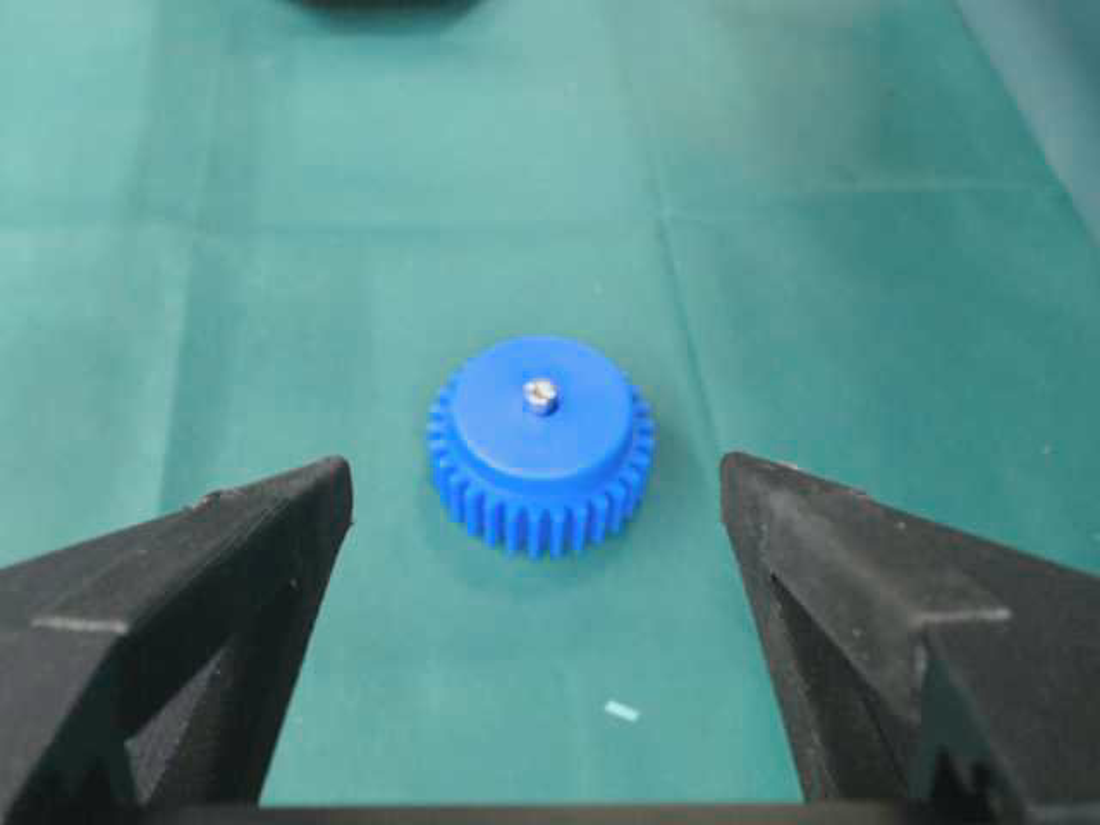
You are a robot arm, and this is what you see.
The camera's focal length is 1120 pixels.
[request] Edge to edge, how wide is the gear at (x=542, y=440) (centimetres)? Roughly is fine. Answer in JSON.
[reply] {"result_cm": 9}
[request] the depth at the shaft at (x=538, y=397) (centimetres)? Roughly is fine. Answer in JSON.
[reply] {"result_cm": 43}
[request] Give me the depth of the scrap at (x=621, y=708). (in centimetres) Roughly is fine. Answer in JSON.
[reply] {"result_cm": 40}
